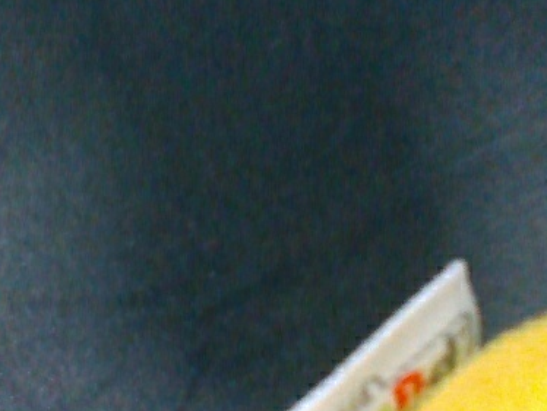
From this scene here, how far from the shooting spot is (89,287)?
0.14 meters

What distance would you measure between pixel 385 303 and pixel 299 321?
0.045 feet

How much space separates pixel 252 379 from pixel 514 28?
6.8 cm

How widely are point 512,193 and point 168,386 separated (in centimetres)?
6.1

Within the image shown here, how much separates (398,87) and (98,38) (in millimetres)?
47

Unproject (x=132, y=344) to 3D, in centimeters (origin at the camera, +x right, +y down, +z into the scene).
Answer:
(-2.2, 2.2, 13.8)

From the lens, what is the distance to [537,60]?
0.462 feet

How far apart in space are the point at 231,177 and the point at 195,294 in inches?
0.76

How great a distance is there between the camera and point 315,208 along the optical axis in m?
0.14

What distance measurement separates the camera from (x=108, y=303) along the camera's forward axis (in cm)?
13.8

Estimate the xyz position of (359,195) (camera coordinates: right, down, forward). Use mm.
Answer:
(13, -2, 140)

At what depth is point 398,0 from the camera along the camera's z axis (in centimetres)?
14.1

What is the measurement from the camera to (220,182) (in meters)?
0.14

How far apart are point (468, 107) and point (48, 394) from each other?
0.08 metres

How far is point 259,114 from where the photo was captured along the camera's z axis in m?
0.14

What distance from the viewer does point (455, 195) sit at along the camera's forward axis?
14.0 cm

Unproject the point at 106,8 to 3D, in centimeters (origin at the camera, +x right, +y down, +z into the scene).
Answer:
(-2.6, -3.1, 14.1)

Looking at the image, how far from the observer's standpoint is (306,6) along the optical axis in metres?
0.14
